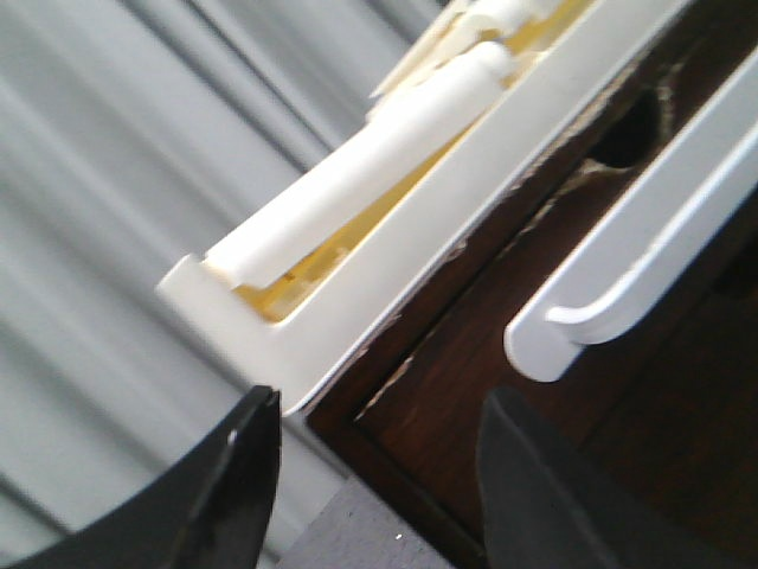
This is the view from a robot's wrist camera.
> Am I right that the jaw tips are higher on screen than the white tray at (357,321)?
No.
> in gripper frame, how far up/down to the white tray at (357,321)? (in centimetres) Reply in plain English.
You'd move 2.8 centimetres down.
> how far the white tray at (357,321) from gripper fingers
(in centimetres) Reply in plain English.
Distance is 10.6 centimetres.
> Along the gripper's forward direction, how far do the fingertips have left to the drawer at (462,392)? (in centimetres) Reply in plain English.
Something like 9.3 centimetres.
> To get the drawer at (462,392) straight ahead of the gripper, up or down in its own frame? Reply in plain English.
The gripper should go down.
